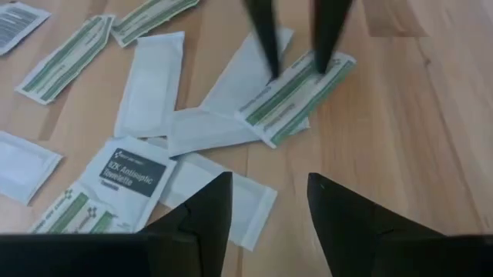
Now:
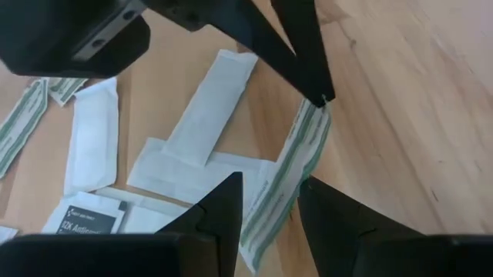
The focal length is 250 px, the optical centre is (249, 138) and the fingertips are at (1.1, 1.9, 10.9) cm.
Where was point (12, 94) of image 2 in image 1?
[71, 22]
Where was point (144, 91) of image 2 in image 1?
[211, 53]
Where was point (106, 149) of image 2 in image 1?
[164, 101]
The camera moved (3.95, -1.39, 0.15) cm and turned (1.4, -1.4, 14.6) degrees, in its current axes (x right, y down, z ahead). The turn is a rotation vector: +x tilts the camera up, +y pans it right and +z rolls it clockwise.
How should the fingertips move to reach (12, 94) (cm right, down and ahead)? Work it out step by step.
Same point in image 1: (71, 22)
Lens distortion: small
Without the rotation = (71, 22) rotated by (-1.4, 1.4, -14.6) degrees = (60, 78)
Disparity in x = 60 − 12 = 48 px
Pixels from centre = 60 − 249 = -189 px
Depth = (focal length × move right − pixels from centre × move ahead) ÷ disparity = (250 × 3.95 − (-189) × 0.15) ÷ 48 = (987.5 − (-28.35)) ÷ 48 = 1015.85 ÷ 48 = 21.2 cm
Right of the camera ≈ -20.3 cm
Down from the camera ≈ -3.8 cm
From the fingertips = (right, down, depth) − fingertips = (-20.3, -3.8, 21.2) − (1.1, 1.9, 10.9) = (-21.4, -5.7, 10.3) cm
Between the fingers? no
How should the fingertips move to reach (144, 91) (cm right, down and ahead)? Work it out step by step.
Same point in image 1: (211, 53)
Lens distortion: small
Without the rotation = (211, 53) rotated by (-1.4, 1.4, -14.6) degrees = (198, 71)
Disparity in x = 198 − 144 = 54 px
Pixels from centre = 198 − 249 = -51 px
Depth = (focal length × move right − pixels from centre × move ahead) ÷ disparity = (250 × 3.95 − (-51) × 0.15) ÷ 54 = (987.5 − (-7.65)) ÷ 54 = 995.15 ÷ 54 = 18.4 cm
Right of the camera = (x − centre x) × depth ÷ focal length = (144 − 249) × 18.4 ÷ 250 = -7.7 cm
Down from the camera = (y − centre y) × depth ÷ focal length = (91 − 138) × 18.4 ÷ 250 = -3.5 cm
From the fingertips = (right, down, depth) − fingertips = (-7.7, -3.5, 18.4) − (1.1, 1.9, 10.9) = (-8.8, -5.4, 7.5) cm
Between the fingers? no
